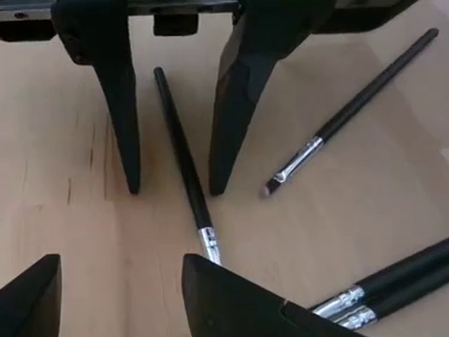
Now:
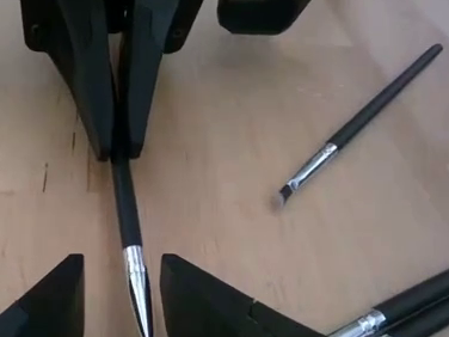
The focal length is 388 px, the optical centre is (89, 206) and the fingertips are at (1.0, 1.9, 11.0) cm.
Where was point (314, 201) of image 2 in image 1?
[303, 191]
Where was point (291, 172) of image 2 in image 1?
[280, 166]
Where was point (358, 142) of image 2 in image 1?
[346, 134]
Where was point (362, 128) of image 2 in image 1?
[348, 120]
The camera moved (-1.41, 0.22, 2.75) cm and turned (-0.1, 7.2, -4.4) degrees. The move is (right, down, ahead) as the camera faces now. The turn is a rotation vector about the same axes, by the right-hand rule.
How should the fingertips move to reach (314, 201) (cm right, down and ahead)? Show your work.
In image 1: (303, 191)
Lens distortion: small
Corrected for the turn = (303, 191) rotated by (0.1, -7.2, 4.4) degrees = (244, 205)
Disparity in x = 244 − 314 = -70 px
Pixels from centre = 244 − 89 = 155 px
Depth = (focal length × move right − pixels from centre × move ahead) ÷ disparity = (388 × (-1.41) − 155 × 2.75) ÷ (-70) = (-547.08 − 426.25) ÷ (-70) = -973.33 ÷ (-70) = 13.9 cm
Right of the camera = (x − centre x) × depth ÷ focal length = (314 − 89) × 13.9 ÷ 388 = 8.1 cm
Down from the camera = (y − centre y) × depth ÷ focal length = (201 − 206) × 13.9 ÷ 388 = -0.2 cm
From the fingertips = (right, down, depth) − fingertips = (8.1, -0.2, 13.9) − (1.0, 1.9, 11.0) = (7.1, -2.1, 2.9) cm
Would the fingertips close on that exact spot? no
